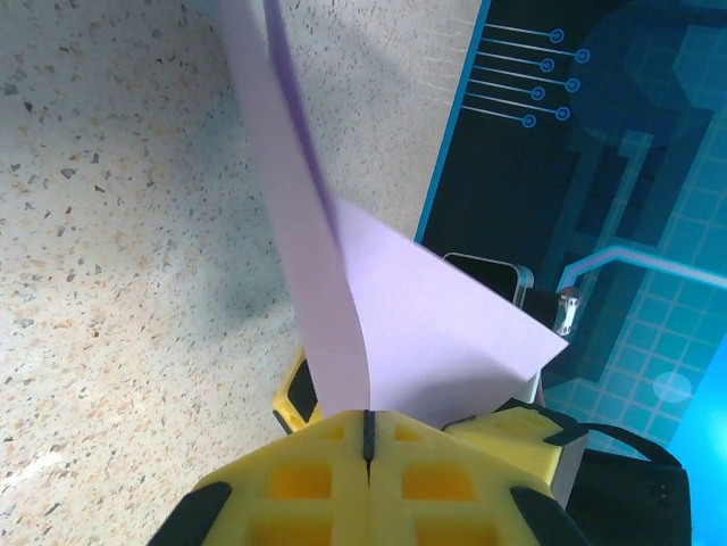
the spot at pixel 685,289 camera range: 22.3 in
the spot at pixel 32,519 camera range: 6.4 in
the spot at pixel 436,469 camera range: 2.7 in
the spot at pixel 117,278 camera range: 6.4 in
